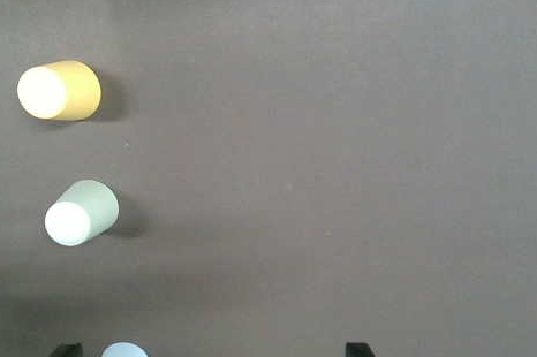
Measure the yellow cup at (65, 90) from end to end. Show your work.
Real span ≈ 10.3 cm
Edges: (17, 90), (100, 90)
Span in the image = 100 - 17 = 83 px
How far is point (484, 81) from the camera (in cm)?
55.5
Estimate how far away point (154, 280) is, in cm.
64.5
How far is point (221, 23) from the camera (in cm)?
54.8
